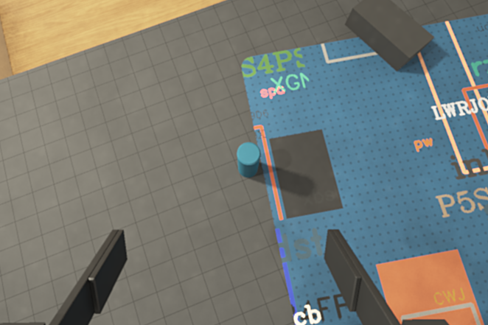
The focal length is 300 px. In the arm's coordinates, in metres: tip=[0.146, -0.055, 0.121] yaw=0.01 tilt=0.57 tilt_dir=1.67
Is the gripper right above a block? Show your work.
Block: pixel (388, 29)
Where the gripper would land: (235, 238)
Offset right in the image ≈ 0.175 m
Offset up in the image ≈ 0.229 m
Image right, in the arm's axes = (cos(yaw), sin(yaw)) = (cos(0.01), sin(0.01)) = (1.000, 0.010)
Image up, in the arm's axes = (-sin(yaw), cos(yaw)) = (-0.010, 1.000)
Move = offset right * image right + offset up * image up = 0.175 * (1.000, 0.010) + 0.229 * (-0.010, 1.000) = (0.173, 0.231) m
Goal = tip + move = (0.146, -0.055) + (0.173, 0.231) = (0.319, 0.176) m
Distance to move = sqrt(0.173^2 + 0.231^2) = 0.289 m
Lined up (within 0.02 m)? 0.289 >= 0.02, so no
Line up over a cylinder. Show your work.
Cylinder: pixel (248, 159)
Where the gripper would land: (235, 238)
Offset right in the image ≈ 0.015 m
Offset up in the image ≈ 0.070 m
Image right, in the arm's axes = (cos(yaw), sin(yaw)) = (cos(0.01), sin(0.01)) = (1.000, 0.010)
Image up, in the arm's axes = (-sin(yaw), cos(yaw)) = (-0.010, 1.000)
Move = offset right * image right + offset up * image up = 0.015 * (1.000, 0.010) + 0.070 * (-0.010, 1.000) = (0.014, 0.070) m
Goal = tip + move = (0.146, -0.055) + (0.014, 0.070) = (0.160, 0.015) m
Distance to move = sqrt(0.014^2 + 0.070^2) = 0.071 m
Lined up before moving (within 0.02 m)? 0.071 >= 0.02, so no
